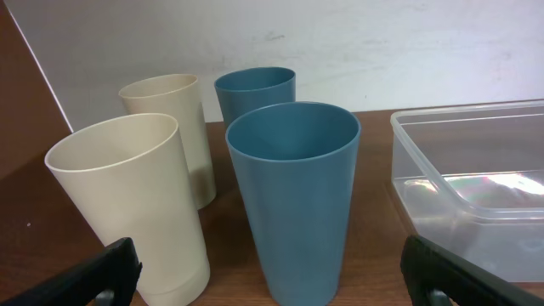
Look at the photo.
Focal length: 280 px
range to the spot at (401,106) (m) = 0.61
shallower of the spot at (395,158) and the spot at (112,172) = spot at (112,172)
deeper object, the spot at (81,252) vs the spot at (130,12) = spot at (130,12)
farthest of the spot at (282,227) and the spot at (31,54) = spot at (31,54)
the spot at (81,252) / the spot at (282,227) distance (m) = 0.30
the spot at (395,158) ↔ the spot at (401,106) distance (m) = 0.30
